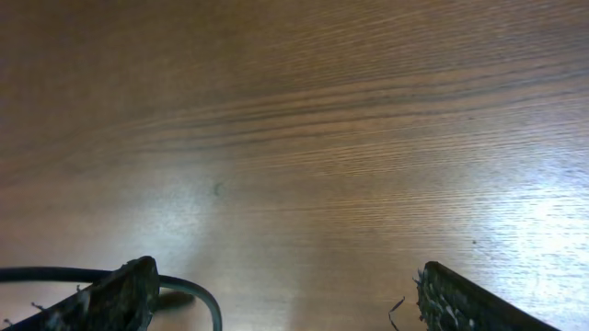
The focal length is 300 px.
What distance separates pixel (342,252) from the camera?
Somewhere near 280 millimeters.
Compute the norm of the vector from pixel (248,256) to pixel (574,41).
Approximately 304 millimeters.
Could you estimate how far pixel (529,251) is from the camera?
Roughly 233 millimeters from the viewpoint.
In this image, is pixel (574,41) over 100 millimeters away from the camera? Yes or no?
Yes.
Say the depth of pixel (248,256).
Looks like 313 millimeters.
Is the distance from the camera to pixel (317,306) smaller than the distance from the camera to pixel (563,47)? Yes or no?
No.
